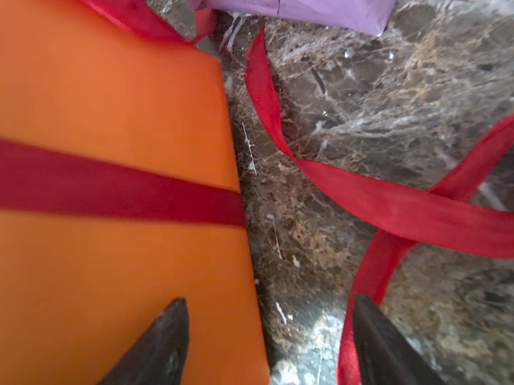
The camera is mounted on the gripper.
Input: Which side border of the image, left or right, has less space between it and the orange gift box at pixel (44, 291)?
Output: Left
Input: Say the red ribbon at pixel (434, 217) is blown leftward. Does it drift toward the middle or the edge of the image?
Output: The middle
